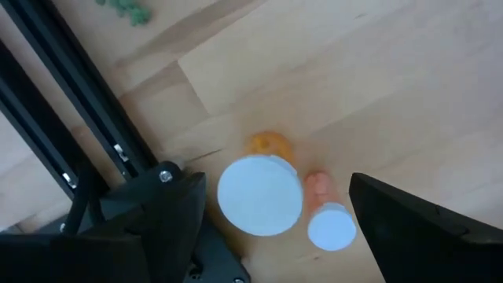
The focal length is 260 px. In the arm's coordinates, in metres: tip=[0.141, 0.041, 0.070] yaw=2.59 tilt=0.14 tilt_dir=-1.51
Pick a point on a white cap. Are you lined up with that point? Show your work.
White cap: pixel (259, 195)
Spot straight below the gripper: (277, 172)
Error right in the image ≈ -0.009 m
Error up in the image ≈ -0.012 m
Image right, in the arm's axes = (cos(yaw), sin(yaw)) = (cos(2.59), sin(2.59)) = (-0.852, 0.524)
Image up, in the arm's axes = (-sin(yaw), cos(yaw)) = (-0.524, -0.852)
Move = error right × image right + error up × image up = -0.009 × (-0.852, 0.524) + (-0.012) × (-0.524, -0.852) = (0.014, 0.006) m
Target = tip + move = (0.141, 0.041) + (0.014, 0.006) = (0.155, 0.047) m
Distance to move = √(0.014² + 0.006²) = 0.015 m
Lined up (within 0.02 m)? 0.015 < 0.02, so yes
